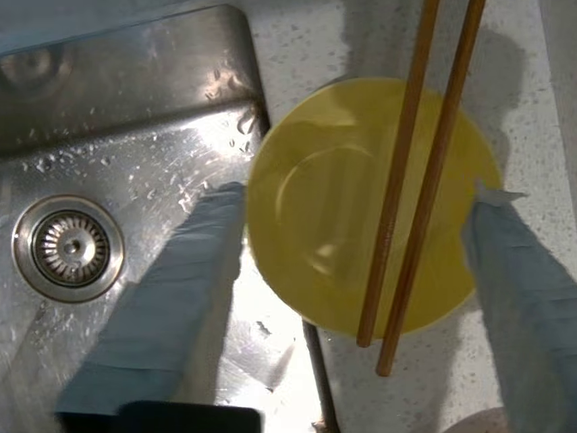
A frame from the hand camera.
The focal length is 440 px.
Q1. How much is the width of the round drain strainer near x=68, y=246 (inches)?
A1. 4.7 inches.

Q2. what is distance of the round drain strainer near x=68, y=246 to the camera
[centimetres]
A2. 47.9 centimetres.

